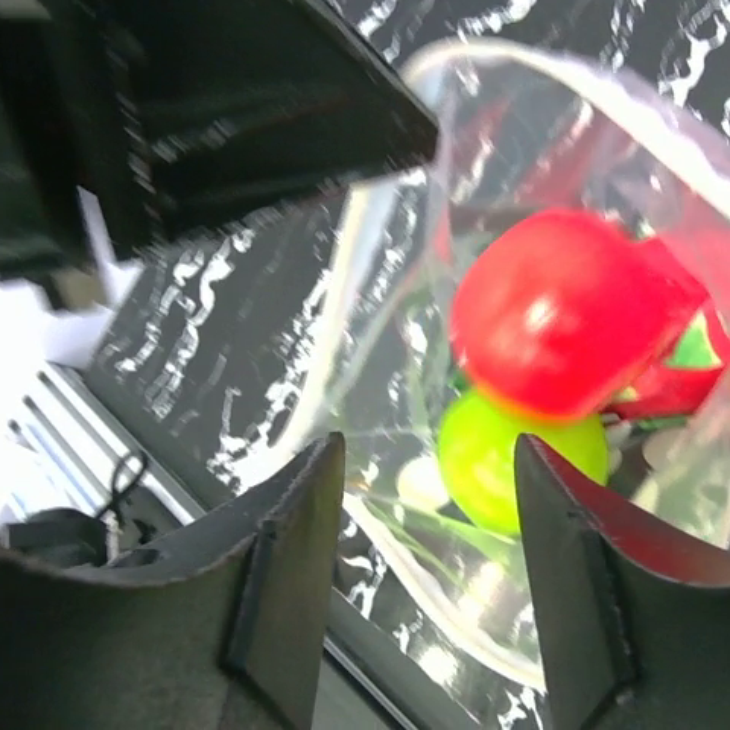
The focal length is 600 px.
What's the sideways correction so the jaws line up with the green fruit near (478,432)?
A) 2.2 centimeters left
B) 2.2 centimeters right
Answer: B
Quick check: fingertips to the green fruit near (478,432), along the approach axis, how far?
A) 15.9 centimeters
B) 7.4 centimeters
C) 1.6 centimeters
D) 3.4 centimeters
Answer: B
